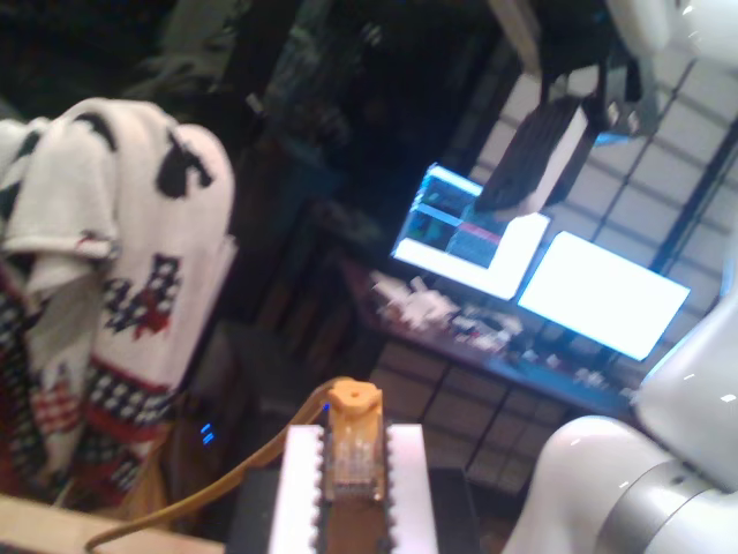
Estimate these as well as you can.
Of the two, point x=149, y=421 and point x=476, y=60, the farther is point x=476, y=60.
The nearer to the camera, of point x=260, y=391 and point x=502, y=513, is point x=260, y=391.
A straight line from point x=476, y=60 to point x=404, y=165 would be 0.72 m long.
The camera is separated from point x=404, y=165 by 4.07 m.
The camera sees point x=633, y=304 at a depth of 3.42 m.
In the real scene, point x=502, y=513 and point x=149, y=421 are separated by 2.29 m, point to point.
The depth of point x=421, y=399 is 2.83 m.
